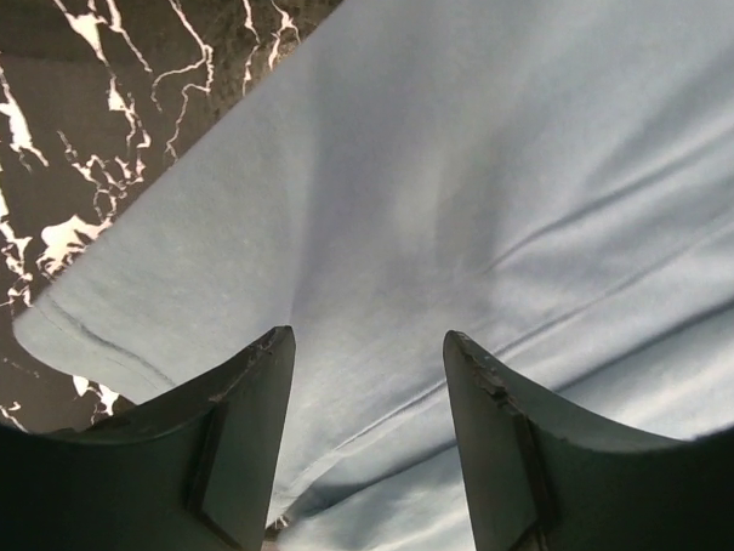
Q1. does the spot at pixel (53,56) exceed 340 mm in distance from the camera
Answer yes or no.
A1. no

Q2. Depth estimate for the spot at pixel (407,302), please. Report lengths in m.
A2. about 0.171 m

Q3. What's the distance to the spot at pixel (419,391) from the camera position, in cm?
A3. about 18.4 cm

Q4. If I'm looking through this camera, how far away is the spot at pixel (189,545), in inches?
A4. about 2.9 in

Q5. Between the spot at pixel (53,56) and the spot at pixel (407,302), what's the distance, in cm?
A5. about 13.6 cm

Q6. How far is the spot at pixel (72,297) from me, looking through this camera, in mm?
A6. about 178 mm

